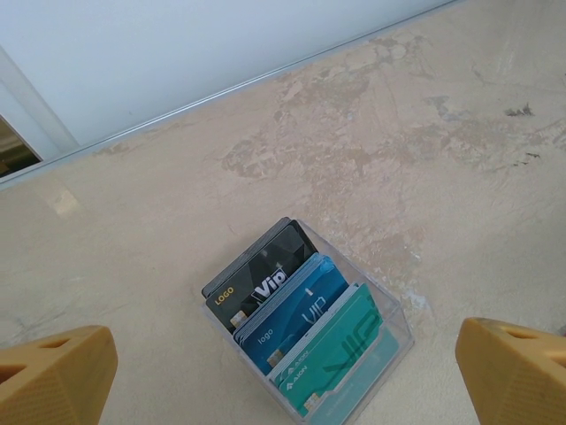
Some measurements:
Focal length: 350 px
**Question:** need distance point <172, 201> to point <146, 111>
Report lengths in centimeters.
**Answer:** ~27.3 centimeters.

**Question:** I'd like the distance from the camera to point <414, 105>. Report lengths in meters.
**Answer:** ~0.444 meters.

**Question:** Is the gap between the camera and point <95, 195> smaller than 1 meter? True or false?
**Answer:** True.

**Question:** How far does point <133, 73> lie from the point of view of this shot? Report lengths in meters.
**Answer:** ~0.550 meters.

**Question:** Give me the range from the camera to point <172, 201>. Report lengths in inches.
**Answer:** ~16.0 inches.

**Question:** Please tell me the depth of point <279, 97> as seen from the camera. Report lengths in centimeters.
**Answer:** ~50.5 centimeters.

